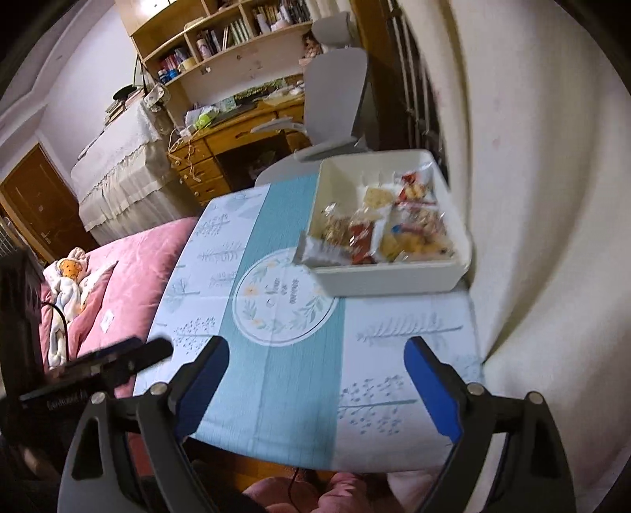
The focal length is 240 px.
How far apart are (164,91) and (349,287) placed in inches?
69.54

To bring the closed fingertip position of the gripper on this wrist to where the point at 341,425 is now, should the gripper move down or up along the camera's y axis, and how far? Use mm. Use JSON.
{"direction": "down", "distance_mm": 168}

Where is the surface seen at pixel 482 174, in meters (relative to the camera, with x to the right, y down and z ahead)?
(0.189, -0.110, 0.211)

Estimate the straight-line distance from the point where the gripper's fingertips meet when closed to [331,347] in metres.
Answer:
0.229

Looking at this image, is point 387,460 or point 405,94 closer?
point 387,460

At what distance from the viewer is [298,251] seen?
320 mm

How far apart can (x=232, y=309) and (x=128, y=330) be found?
23.36 inches

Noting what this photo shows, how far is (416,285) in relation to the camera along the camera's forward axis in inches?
13.11

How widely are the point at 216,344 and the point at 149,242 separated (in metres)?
1.148

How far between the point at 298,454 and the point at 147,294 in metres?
0.800

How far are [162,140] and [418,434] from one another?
78.27 inches

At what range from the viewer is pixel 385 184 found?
0.532 metres

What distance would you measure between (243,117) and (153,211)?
1.050 metres

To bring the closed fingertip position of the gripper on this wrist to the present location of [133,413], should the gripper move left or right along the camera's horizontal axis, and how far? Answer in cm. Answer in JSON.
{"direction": "left", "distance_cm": 6.4}

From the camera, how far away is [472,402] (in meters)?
0.061

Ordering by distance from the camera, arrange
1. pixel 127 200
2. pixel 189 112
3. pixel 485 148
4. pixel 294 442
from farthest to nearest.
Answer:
pixel 127 200 > pixel 189 112 > pixel 294 442 > pixel 485 148

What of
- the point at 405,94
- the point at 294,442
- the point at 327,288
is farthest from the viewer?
the point at 405,94

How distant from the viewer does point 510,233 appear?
16.3 cm

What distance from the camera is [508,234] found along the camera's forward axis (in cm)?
17.0

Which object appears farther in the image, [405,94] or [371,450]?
[405,94]

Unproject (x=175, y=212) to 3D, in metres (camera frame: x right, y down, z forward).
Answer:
(-1.066, -0.442, 1.565)

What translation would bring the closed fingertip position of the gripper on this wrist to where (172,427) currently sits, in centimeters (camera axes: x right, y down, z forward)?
(-4.5, 1.1, -7.7)

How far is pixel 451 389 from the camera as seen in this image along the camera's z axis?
69mm

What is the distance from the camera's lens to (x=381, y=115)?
84.5 cm

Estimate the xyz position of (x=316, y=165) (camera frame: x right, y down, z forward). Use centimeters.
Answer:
(-0.1, -48.8, 104.3)

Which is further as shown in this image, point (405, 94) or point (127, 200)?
point (127, 200)

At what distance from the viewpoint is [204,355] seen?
89 millimetres
